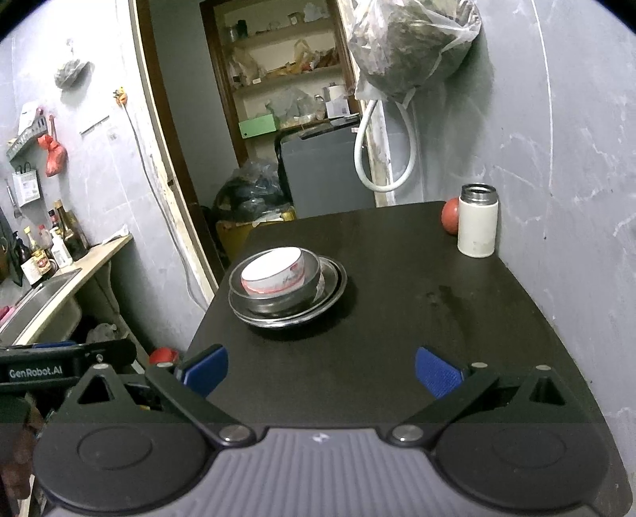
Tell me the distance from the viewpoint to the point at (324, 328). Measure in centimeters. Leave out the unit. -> 36.9
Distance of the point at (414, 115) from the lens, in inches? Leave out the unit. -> 27.6
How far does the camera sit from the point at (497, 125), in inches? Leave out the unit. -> 13.0
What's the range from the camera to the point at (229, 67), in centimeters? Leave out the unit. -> 163.3
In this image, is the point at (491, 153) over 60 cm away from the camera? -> no
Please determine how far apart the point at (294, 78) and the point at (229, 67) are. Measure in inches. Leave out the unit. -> 19.1
